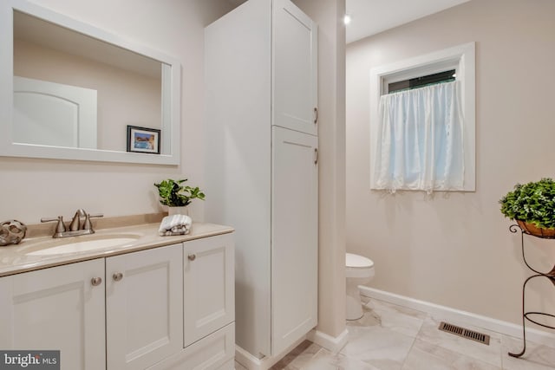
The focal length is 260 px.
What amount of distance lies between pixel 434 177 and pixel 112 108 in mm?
2449

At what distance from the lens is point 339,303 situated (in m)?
1.82

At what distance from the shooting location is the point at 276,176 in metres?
1.48

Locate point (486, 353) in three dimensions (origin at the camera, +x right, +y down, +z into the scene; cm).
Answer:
(141, 114, 176)

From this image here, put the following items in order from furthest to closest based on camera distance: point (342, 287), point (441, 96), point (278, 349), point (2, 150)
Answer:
point (441, 96)
point (342, 287)
point (278, 349)
point (2, 150)

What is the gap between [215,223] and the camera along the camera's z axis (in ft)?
5.84

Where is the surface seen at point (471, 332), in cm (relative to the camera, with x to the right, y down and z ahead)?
(150, 114, 201)

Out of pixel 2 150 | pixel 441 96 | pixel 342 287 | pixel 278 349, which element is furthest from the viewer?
pixel 441 96

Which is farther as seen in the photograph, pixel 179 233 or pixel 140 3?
pixel 140 3

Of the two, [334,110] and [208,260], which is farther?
[334,110]

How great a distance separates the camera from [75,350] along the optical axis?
0.89 m

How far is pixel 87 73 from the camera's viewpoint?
1.35 meters

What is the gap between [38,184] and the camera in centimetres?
120

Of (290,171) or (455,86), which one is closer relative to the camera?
(290,171)

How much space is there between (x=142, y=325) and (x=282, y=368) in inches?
38.4

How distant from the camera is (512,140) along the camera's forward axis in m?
1.95

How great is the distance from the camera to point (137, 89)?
5.04ft

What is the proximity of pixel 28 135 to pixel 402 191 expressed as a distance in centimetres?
266

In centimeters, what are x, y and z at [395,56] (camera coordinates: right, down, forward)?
(113, -123, 249)

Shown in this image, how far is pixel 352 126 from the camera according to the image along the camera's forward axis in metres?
2.76

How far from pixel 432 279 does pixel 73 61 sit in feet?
9.76

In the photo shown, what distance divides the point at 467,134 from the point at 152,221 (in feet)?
8.11

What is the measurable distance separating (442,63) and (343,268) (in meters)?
1.99
